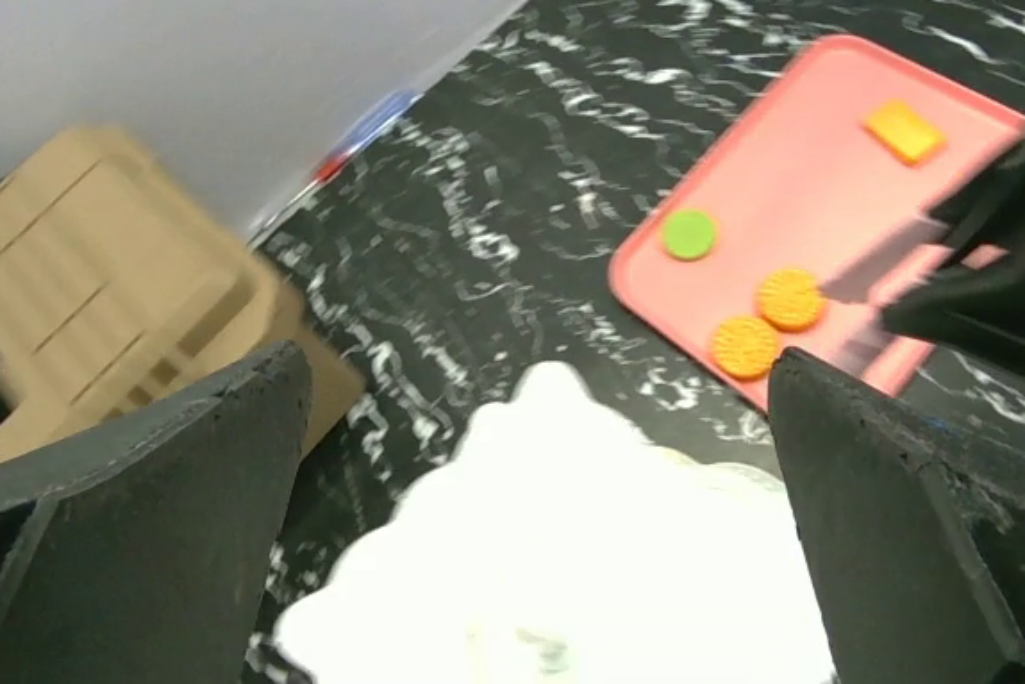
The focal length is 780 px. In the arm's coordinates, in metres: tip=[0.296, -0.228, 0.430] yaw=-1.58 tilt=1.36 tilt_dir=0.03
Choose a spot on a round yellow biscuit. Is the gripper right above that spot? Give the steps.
Round yellow biscuit: at (743, 343)
Where the gripper would land: (621, 501)
Error right in the picture: about 0.068 m
Error up in the picture: about 0.152 m
Picture right, in the arm's axes = (cos(yaw), sin(yaw)) = (cos(-1.58), sin(-1.58)) = (-0.009, -1.000)
Picture up, in the arm's axes = (-sin(yaw), cos(yaw)) = (1.000, -0.009)
Move = error right * picture right + error up * picture up = 0.068 * (-0.009, -1.000) + 0.152 * (1.000, -0.009) = (0.151, -0.069) m
New position = tip + move = (0.296, -0.228) + (0.151, -0.069) = (0.447, -0.297) m
Length of the move = sqrt(0.151^2 + (-0.069)^2) = 0.166 m
Lined up (within 0.02 m)? 0.166 >= 0.02, so no
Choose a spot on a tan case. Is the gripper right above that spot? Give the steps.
Tan case: at (86, 286)
Where the gripper would land: (621, 501)
Error right in the picture: about -0.313 m
Error up in the picture: about 0.141 m
Picture right, in the arm's axes = (cos(yaw), sin(yaw)) = (cos(-1.58), sin(-1.58)) = (-0.009, -1.000)
Picture up, in the arm's axes = (-sin(yaw), cos(yaw)) = (1.000, -0.009)
Move = error right * picture right + error up * picture up = -0.313 * (-0.009, -1.000) + 0.141 * (1.000, -0.009) = (0.144, 0.312) m
New position = tip + move = (0.296, -0.228) + (0.144, 0.312) = (0.440, 0.084) m
Length of the move = sqrt(0.144^2 + 0.312^2) = 0.344 m
Lined up (within 0.02 m)? 0.344 >= 0.02, so no
